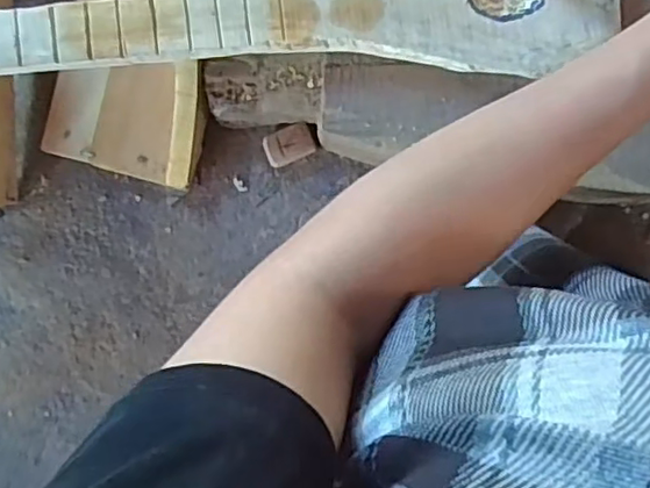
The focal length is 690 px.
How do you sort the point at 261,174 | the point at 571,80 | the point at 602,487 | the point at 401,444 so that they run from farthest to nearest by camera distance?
the point at 261,174
the point at 571,80
the point at 401,444
the point at 602,487

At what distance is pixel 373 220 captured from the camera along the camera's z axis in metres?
0.28

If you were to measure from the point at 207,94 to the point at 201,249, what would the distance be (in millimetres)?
147

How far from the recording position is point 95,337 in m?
0.66

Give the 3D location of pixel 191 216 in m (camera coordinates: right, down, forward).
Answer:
(-0.127, -0.027, 0.643)

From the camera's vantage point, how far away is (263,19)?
1.441ft

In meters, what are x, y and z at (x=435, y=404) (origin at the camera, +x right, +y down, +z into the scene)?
(0.033, 0.049, 0.222)

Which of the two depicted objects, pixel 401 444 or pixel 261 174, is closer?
pixel 401 444

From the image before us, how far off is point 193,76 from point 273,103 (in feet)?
0.24

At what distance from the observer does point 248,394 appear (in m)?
0.22

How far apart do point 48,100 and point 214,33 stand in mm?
281

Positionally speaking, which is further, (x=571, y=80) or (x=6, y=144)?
(x=6, y=144)

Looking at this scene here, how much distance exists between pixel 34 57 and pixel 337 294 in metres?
0.31

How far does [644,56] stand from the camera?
1.011 ft

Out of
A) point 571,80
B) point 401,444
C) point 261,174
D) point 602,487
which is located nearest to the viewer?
point 602,487

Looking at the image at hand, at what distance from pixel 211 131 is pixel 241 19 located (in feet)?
0.69

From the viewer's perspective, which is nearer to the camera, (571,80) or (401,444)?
(401,444)

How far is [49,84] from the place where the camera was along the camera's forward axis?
64.1 cm

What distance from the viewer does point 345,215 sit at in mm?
283

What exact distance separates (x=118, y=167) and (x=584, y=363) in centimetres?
52.9

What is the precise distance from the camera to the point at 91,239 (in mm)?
658

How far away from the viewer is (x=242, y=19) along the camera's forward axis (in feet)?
1.44

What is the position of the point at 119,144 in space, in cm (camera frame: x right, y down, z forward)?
(-19.5, -9.4, 63.4)
